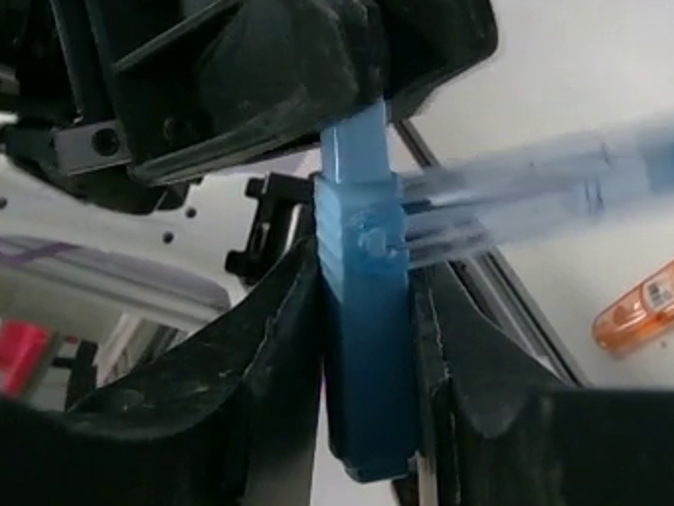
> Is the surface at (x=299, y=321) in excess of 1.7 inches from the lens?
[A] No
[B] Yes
B
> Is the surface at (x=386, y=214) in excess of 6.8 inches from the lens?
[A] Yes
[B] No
B
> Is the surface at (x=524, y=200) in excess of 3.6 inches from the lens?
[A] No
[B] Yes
B
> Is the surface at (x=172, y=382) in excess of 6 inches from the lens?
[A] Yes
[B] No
B
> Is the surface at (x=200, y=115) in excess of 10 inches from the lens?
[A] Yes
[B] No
B
